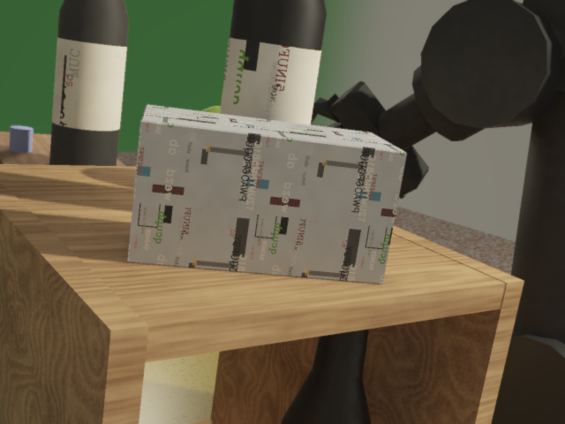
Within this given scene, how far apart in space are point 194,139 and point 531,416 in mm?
464

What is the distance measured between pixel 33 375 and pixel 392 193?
8.17 inches

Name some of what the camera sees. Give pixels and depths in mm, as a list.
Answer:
- box (263, 196): 362 mm

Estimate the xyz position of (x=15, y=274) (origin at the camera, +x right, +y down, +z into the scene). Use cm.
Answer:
(-14.6, 3.4, 39.3)

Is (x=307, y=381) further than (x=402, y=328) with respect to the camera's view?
No

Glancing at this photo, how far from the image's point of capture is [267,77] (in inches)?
17.29

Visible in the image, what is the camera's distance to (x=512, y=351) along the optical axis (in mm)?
657

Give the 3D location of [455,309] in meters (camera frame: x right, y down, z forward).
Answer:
(0.097, 0.054, 0.399)

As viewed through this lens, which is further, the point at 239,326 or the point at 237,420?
the point at 237,420

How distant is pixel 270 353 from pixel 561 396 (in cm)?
26.1

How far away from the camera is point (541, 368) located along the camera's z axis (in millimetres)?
644

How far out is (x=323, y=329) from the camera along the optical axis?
0.345 meters

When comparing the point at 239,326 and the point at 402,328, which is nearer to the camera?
the point at 239,326

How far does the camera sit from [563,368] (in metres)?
0.633

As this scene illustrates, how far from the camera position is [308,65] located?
448mm

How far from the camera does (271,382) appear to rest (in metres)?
0.623

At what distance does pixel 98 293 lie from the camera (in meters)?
0.314

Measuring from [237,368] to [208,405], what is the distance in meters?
0.124
